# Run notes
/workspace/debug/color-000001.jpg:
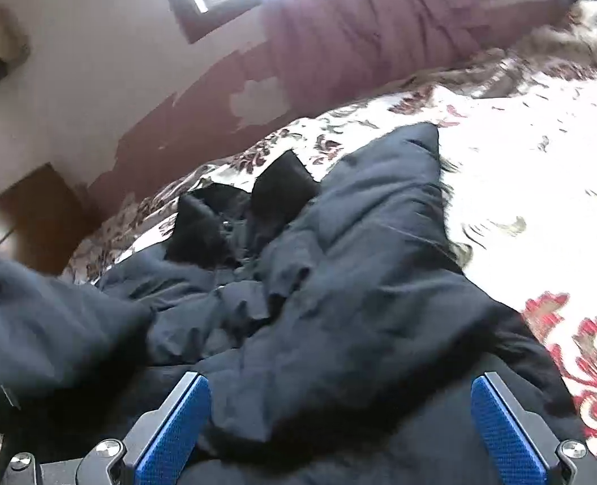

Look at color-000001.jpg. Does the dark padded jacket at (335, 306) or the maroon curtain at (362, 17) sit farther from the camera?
The maroon curtain.

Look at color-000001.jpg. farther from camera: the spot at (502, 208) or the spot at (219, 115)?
The spot at (219, 115).

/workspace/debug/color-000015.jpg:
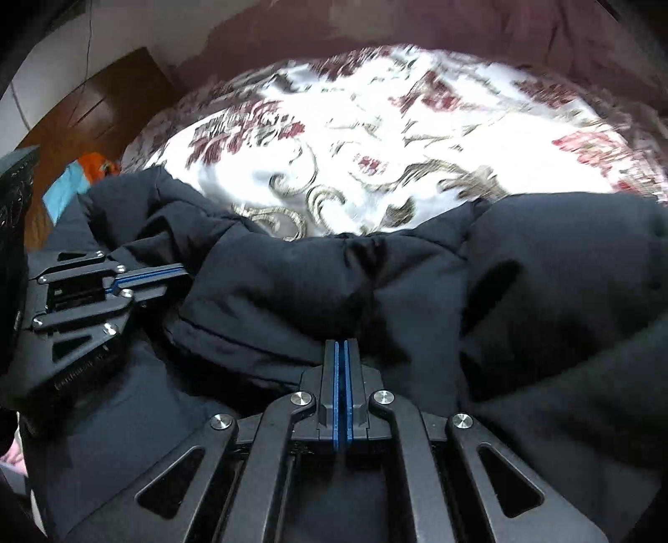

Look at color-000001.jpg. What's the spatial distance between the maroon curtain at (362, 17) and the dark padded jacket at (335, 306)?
1019mm.

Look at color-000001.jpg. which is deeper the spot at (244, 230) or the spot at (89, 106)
The spot at (89, 106).

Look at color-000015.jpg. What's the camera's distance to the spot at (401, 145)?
229mm.

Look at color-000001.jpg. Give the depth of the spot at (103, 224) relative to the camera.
1344mm.

